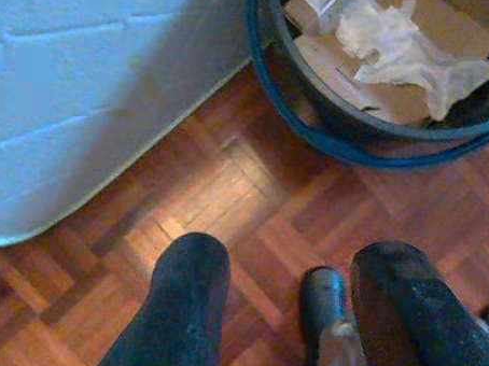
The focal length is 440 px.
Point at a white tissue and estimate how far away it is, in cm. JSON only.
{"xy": [383, 37], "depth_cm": 49.9}
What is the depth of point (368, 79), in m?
0.49
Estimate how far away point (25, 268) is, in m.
0.67
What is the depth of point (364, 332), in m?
0.10
